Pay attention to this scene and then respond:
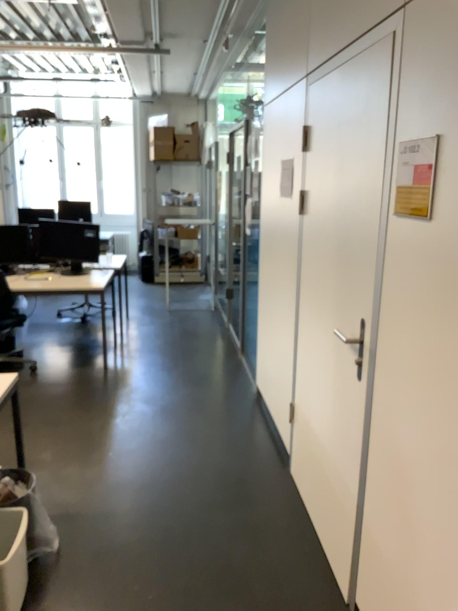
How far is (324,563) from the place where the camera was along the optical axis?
87.8 inches

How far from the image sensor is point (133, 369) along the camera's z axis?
172 inches

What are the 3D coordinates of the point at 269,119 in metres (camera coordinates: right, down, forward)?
(0.27, -1.15, 3.29)

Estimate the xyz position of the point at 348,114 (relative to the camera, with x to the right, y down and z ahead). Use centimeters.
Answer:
(45, -69, 192)

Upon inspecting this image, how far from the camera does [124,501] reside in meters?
2.60

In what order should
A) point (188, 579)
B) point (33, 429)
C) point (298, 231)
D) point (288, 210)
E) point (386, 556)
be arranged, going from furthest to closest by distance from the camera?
point (33, 429) > point (288, 210) > point (298, 231) > point (188, 579) > point (386, 556)

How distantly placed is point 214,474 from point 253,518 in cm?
42

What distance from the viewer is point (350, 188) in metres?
1.93

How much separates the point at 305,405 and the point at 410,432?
3.71ft

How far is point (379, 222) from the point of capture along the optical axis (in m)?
1.65

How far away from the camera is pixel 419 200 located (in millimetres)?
1354

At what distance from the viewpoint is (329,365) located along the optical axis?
2.19m

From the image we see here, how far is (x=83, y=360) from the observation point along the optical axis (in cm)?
452

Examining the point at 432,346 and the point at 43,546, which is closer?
the point at 432,346

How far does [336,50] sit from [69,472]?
97.5 inches

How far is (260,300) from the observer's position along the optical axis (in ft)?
12.0

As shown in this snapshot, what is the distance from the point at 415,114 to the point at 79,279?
3.59 m

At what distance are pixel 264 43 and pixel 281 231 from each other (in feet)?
4.35

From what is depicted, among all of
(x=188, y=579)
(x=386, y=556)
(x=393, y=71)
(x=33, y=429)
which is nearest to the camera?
(x=393, y=71)

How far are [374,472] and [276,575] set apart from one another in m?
0.76

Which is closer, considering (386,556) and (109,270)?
(386,556)

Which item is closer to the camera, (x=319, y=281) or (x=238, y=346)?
(x=319, y=281)

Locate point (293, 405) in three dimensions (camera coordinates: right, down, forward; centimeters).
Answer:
(35, 58, 277)
